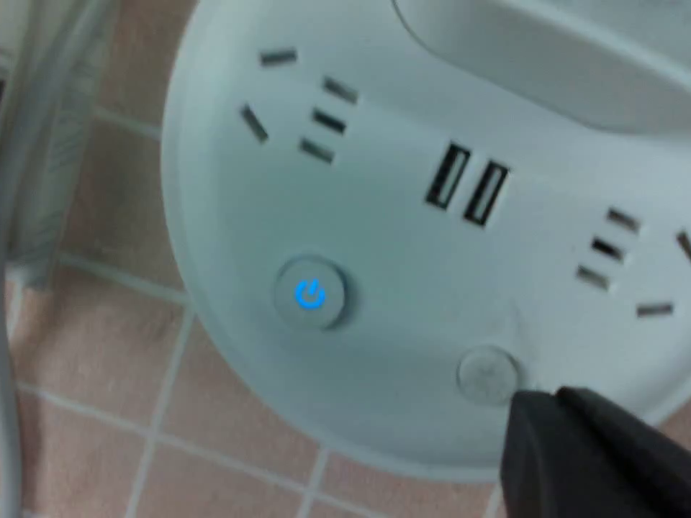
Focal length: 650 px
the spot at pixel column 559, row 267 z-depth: 14 cm
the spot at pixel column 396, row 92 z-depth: 14 cm
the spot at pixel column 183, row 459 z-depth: 19 cm
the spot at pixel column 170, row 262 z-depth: 18 cm
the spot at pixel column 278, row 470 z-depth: 18 cm
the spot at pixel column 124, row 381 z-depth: 18 cm
